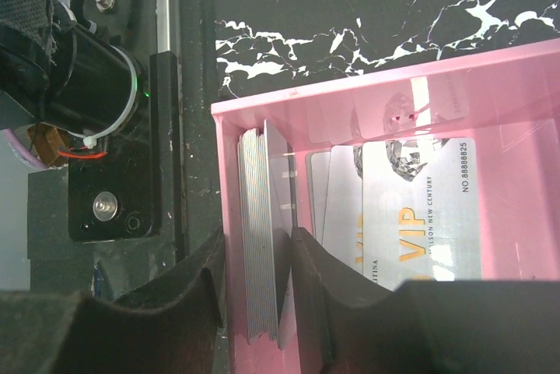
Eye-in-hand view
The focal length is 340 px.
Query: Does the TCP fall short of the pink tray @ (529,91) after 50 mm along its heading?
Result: no
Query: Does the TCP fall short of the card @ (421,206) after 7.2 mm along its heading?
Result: yes
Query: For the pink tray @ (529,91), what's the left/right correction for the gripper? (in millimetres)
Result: 109 mm right
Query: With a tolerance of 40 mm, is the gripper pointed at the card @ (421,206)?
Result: no
